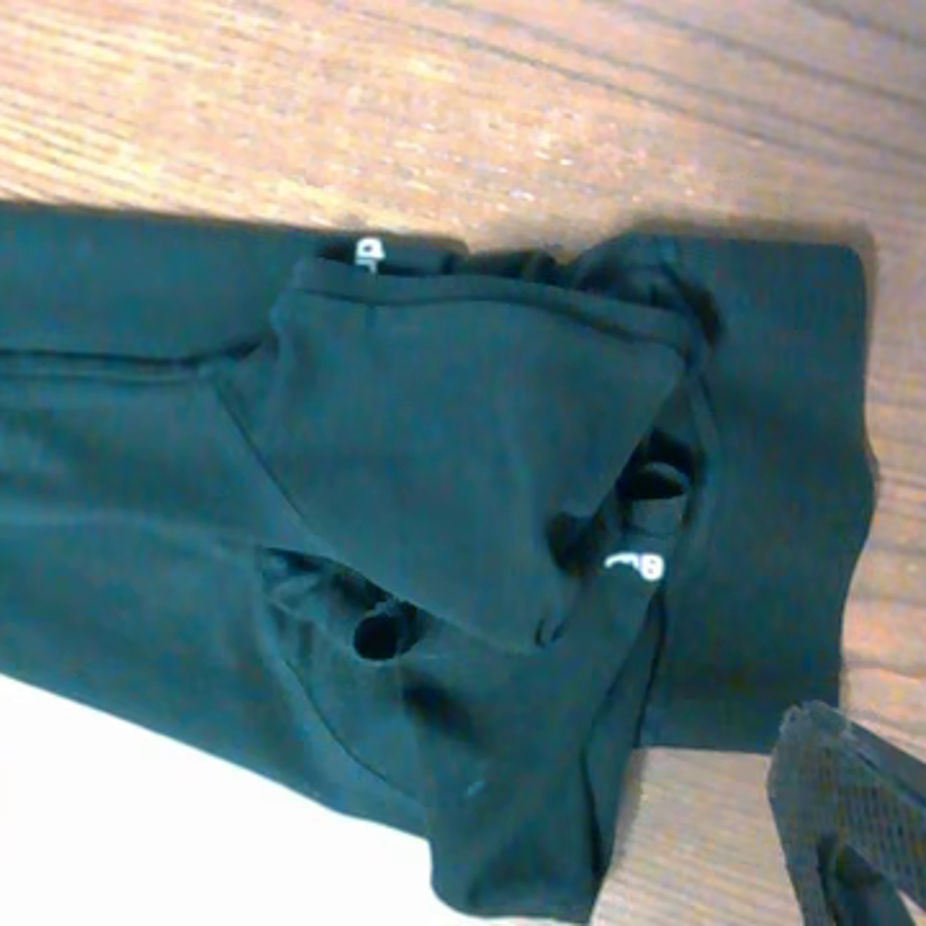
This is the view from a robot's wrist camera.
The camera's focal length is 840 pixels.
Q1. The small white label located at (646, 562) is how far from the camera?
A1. About 0.286m.

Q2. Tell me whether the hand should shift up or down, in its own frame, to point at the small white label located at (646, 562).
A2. Down.

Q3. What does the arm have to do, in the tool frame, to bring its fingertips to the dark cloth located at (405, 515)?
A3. 0.008m to the right, then 0.066m down, then 0.182m forward.

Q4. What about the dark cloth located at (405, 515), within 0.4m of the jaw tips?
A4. Yes.

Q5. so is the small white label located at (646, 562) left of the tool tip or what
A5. No.

